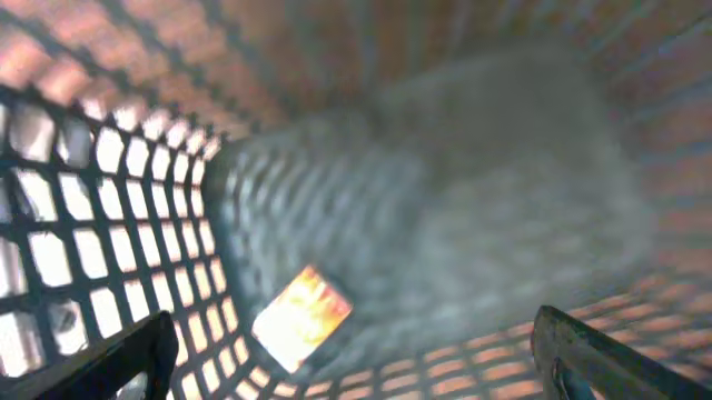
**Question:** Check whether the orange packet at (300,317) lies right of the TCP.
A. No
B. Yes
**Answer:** A.

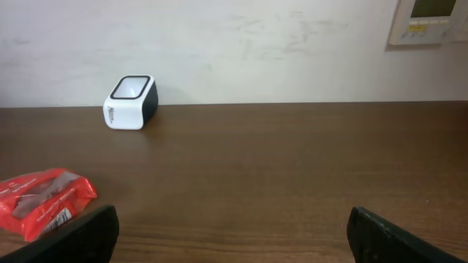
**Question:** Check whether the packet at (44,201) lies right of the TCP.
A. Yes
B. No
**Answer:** B.

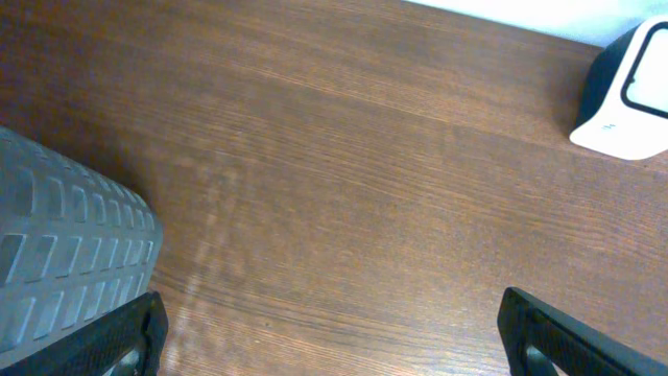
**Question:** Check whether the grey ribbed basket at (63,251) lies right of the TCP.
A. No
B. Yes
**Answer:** A.

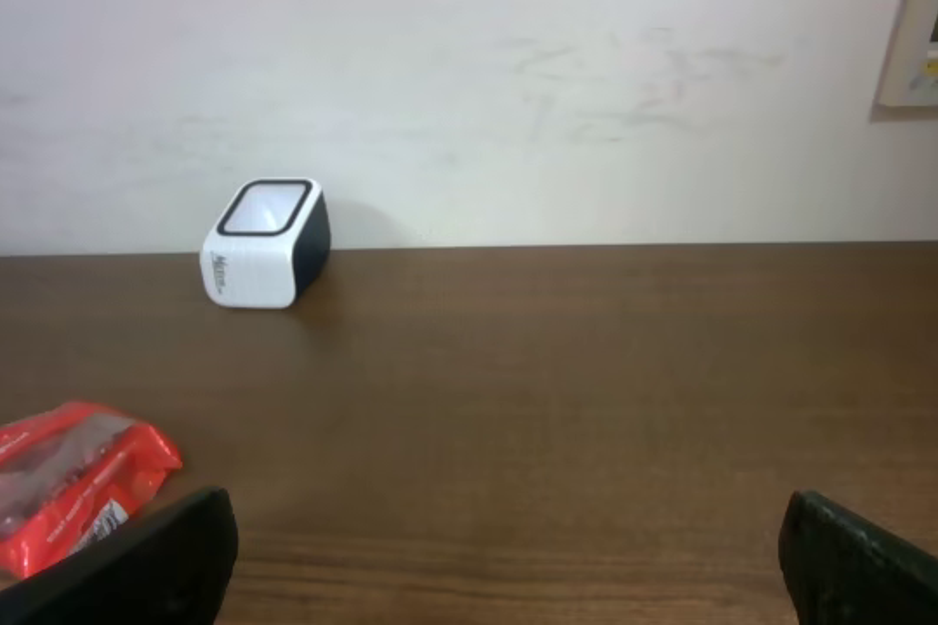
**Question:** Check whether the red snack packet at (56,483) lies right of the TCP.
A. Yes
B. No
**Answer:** B.

